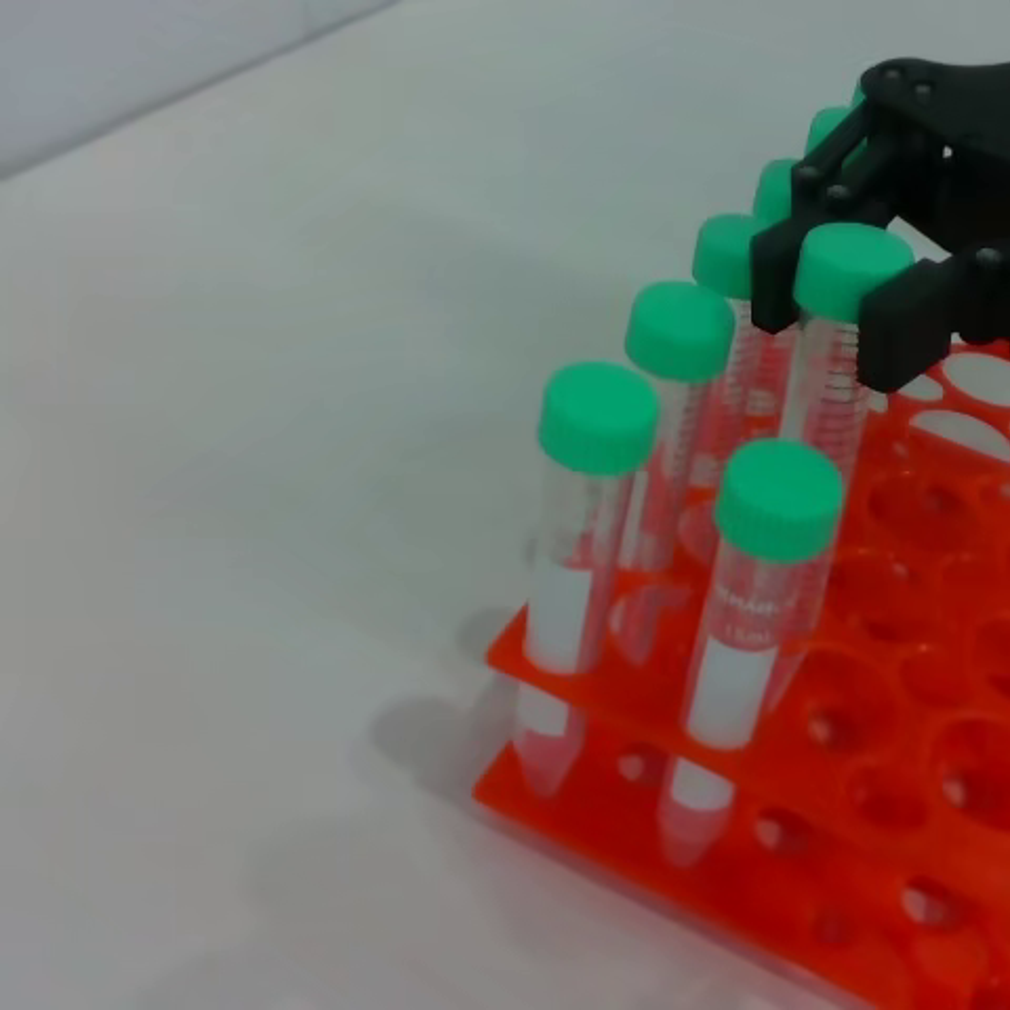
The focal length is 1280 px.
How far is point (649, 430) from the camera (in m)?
0.23
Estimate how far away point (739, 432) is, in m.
0.30
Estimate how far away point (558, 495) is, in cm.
23.2
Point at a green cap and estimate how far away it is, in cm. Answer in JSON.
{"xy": [779, 506], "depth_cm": 21.1}
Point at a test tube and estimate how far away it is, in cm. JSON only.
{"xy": [600, 411], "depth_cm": 22.2}
